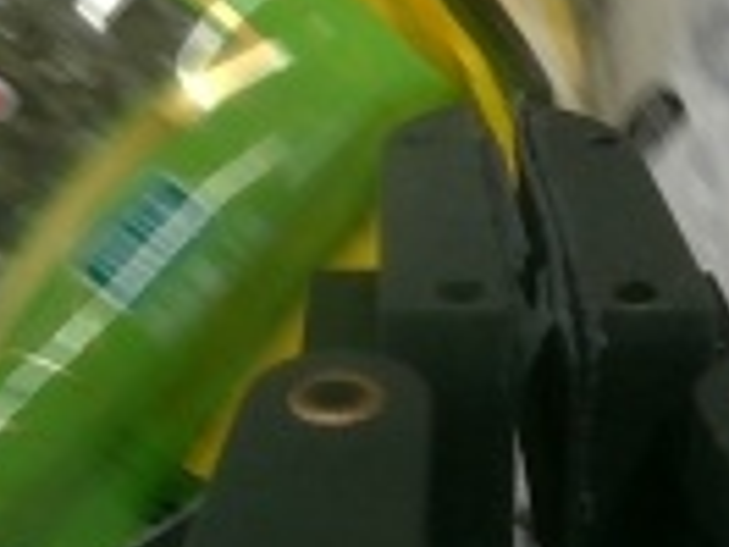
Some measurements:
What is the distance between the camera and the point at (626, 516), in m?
0.077

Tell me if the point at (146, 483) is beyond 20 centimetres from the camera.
no

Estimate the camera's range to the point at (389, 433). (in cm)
6.6

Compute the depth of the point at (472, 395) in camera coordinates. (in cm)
7.7

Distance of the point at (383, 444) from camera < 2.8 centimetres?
no

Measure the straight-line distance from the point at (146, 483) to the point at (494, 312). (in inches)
2.3

